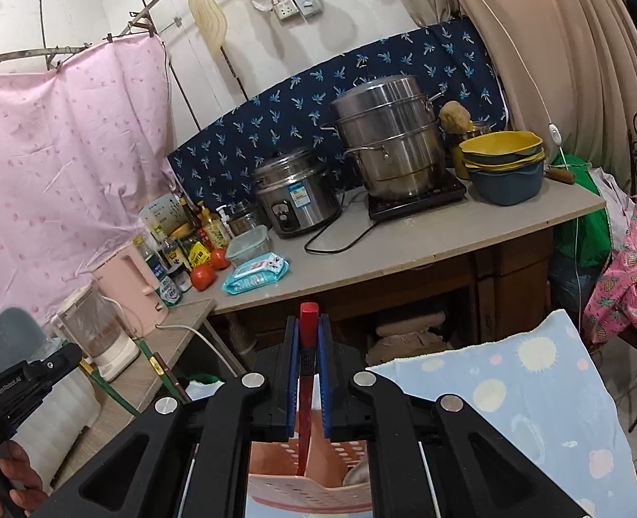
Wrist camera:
<question>Measure how far the point at (94, 210) and the point at (193, 316) are from each other. (Unit: cm)</question>
<answer>57.0</answer>
<question>How much distance lies between the point at (311, 481) and the point at (137, 162), point to point in cm?</question>
<answer>123.8</answer>
<question>From this vantage point, how far off is the point at (94, 210) in cm?</question>
<answer>74.9</answer>
